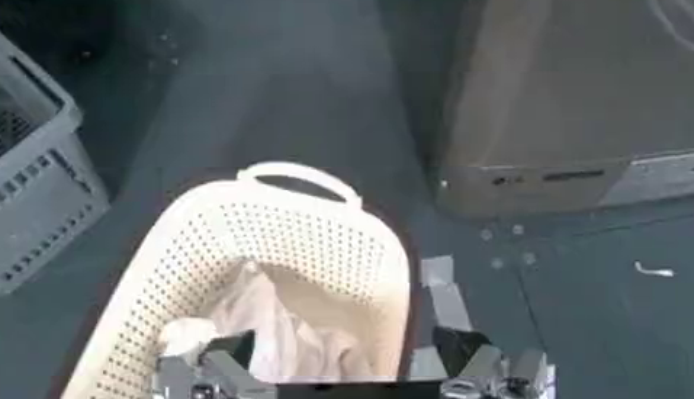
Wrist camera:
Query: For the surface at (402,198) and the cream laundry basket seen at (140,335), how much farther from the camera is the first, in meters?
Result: 0.247 m
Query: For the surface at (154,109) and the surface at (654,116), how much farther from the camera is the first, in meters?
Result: 0.284 m
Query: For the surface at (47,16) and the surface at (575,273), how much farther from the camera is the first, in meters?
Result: 0.115 m
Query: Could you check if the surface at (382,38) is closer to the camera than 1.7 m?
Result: yes
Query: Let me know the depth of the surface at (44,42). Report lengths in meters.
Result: 0.813 m
